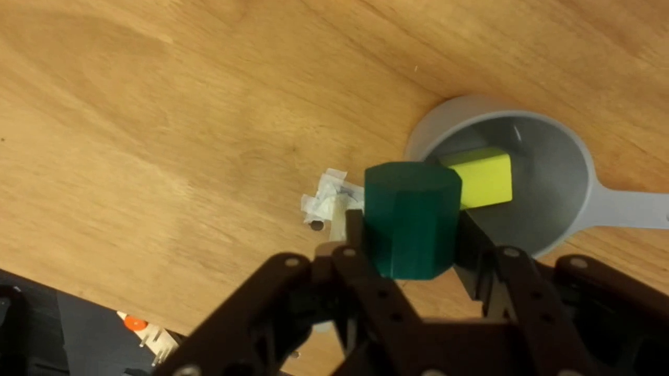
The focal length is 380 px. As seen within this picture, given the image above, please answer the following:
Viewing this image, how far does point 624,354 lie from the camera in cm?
10.4

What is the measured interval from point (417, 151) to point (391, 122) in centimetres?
4.6

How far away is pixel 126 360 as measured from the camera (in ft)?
2.349

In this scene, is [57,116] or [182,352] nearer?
[182,352]

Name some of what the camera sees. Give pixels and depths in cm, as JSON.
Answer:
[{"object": "grey measuring cup", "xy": [551, 167], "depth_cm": 19.7}]

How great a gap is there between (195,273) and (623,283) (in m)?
0.262

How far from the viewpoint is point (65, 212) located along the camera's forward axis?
0.268 metres

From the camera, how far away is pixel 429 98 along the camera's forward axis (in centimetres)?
22.0

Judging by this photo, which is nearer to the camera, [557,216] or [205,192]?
[557,216]

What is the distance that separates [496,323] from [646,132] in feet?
0.660

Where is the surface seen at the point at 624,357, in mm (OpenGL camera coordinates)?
(78, -45, -104)

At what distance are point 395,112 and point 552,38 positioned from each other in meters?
0.089

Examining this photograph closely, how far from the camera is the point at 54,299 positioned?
4.253 ft

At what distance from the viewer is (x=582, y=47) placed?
0.204m

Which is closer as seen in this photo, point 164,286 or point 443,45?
point 443,45

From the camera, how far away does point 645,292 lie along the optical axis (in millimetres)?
105

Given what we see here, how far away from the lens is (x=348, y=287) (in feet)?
0.339

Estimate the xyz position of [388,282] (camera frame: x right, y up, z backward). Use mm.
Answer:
(14, -24, -102)
